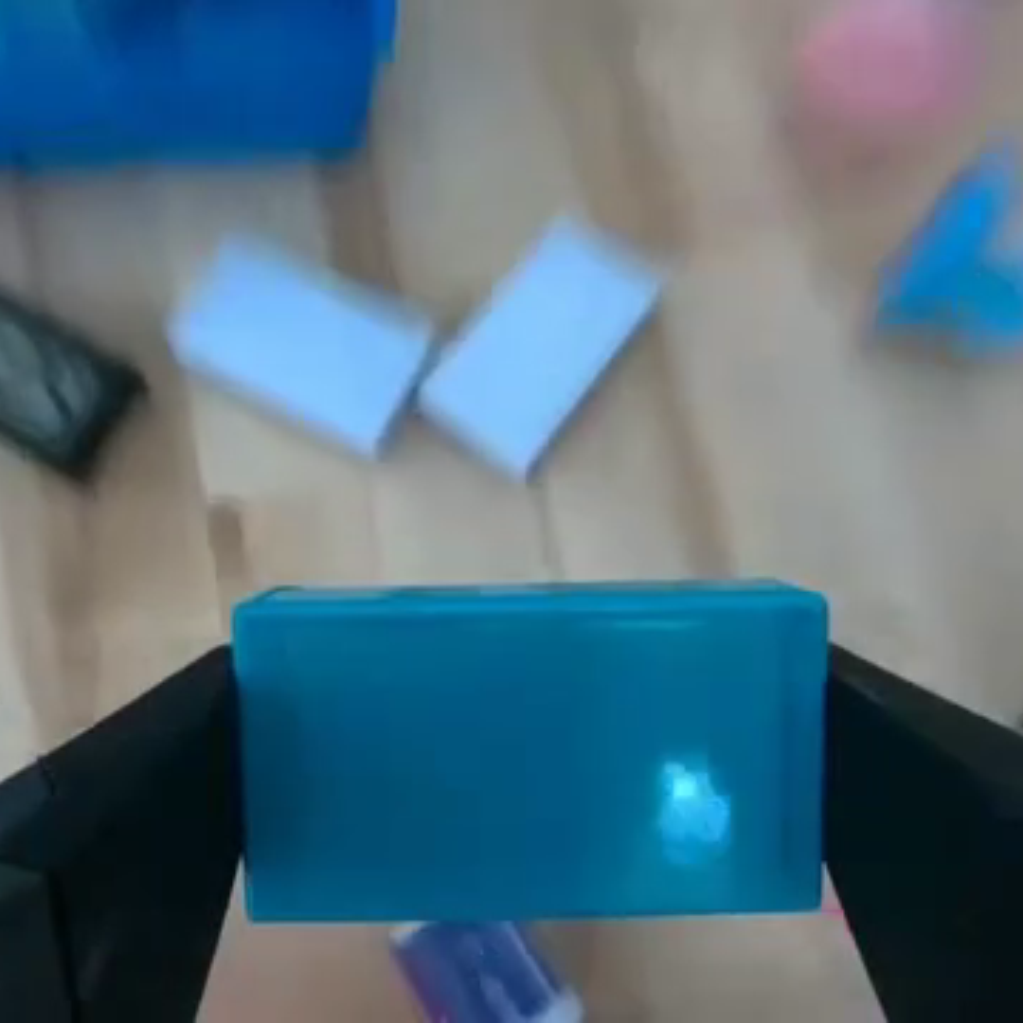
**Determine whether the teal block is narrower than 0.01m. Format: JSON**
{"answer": false}

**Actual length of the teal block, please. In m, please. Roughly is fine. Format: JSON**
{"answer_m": 0.06}

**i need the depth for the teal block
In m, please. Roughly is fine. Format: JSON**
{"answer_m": 0.09}

